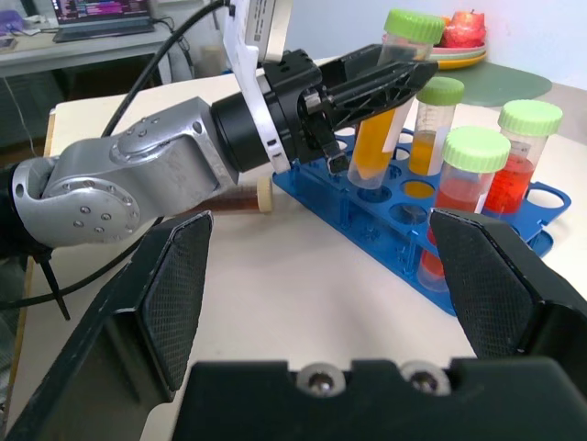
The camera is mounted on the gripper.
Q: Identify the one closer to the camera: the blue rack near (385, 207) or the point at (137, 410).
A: The point at (137, 410).
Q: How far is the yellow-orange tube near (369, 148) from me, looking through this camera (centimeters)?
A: 25.5 cm.
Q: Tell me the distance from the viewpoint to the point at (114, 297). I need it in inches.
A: 2.5 in.
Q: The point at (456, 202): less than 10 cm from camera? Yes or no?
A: No.
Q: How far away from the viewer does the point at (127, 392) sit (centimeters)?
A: 6.5 cm.
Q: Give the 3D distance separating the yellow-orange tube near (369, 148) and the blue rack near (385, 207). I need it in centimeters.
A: 4.5 cm.
